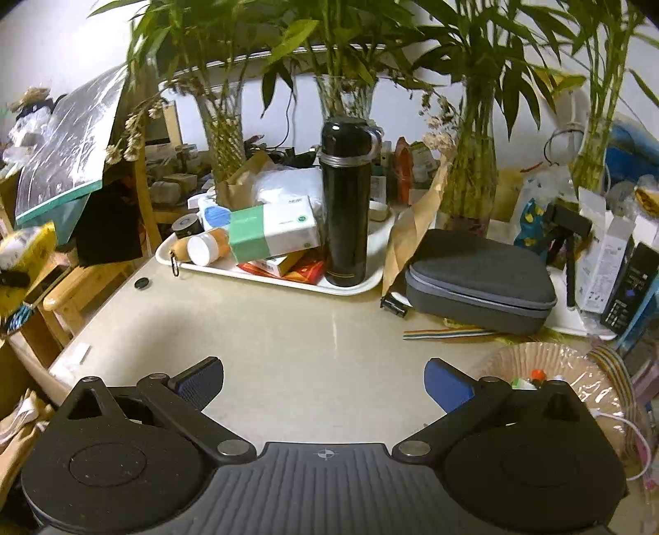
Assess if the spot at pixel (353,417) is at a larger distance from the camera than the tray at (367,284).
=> no
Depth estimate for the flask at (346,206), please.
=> 38.9 centimeters
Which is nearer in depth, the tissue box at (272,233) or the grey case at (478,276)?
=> the grey case
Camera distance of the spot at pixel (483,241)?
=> 41.9 centimeters
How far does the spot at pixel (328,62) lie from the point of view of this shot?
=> 37.8 centimeters
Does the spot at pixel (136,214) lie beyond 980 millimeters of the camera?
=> no
